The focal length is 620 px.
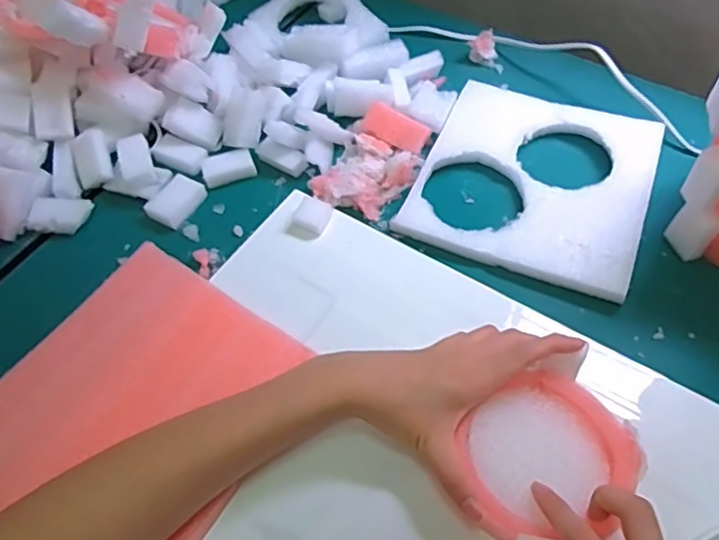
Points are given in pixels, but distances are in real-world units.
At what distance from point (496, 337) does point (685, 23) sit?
0.442 metres

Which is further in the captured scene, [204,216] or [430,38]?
[430,38]

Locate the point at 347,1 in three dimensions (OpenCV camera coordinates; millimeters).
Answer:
(-12, -276, 631)

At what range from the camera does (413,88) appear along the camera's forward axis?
557 mm

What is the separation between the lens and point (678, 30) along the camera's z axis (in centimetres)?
62.4

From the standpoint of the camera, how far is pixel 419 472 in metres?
0.376

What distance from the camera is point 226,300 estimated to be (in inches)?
17.23

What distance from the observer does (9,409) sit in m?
0.406

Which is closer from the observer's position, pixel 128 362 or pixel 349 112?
pixel 128 362

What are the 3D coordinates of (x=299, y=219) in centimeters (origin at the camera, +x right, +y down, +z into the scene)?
(-4.6, -4.0, 48.2)

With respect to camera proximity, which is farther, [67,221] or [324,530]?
[67,221]

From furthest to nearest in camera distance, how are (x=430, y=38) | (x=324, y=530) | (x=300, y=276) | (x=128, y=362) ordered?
1. (x=430, y=38)
2. (x=300, y=276)
3. (x=128, y=362)
4. (x=324, y=530)

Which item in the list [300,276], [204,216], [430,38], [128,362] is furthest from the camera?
[430,38]

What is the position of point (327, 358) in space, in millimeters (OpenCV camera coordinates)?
(-19, 53, 375)

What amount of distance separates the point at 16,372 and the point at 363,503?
0.800ft

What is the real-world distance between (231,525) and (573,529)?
18.9 centimetres

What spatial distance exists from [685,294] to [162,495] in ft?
1.232

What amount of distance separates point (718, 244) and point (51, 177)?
0.521 metres

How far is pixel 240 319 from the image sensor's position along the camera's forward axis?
1.404 ft

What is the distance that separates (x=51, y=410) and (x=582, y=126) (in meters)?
0.462

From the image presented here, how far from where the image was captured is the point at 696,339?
42.8cm

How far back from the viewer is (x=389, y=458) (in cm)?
38.0

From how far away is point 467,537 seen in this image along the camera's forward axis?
1.171 feet
